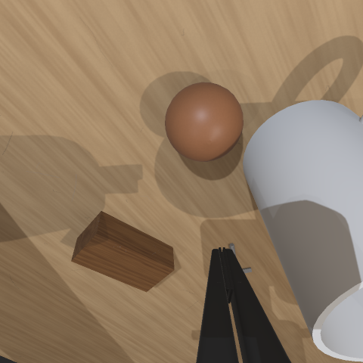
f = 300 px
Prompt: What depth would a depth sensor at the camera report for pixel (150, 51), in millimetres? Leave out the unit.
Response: 151

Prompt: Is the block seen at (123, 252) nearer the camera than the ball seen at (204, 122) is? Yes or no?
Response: No

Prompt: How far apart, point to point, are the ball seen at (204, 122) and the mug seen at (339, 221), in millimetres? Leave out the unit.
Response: 67

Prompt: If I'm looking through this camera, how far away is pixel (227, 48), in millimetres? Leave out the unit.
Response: 153

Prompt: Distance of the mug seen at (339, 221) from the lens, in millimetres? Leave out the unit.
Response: 112

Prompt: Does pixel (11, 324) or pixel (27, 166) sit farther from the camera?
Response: pixel (11, 324)

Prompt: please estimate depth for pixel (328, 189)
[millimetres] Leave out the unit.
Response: 123

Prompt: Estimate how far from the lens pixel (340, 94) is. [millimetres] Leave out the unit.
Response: 174

